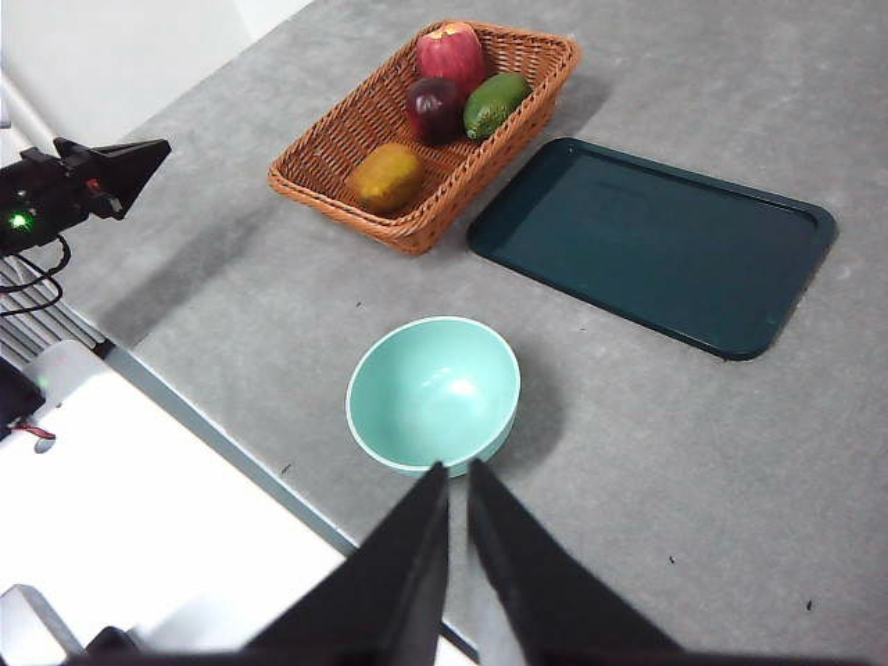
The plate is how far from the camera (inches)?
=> 20.4in
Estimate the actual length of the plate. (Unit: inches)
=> 10.6in
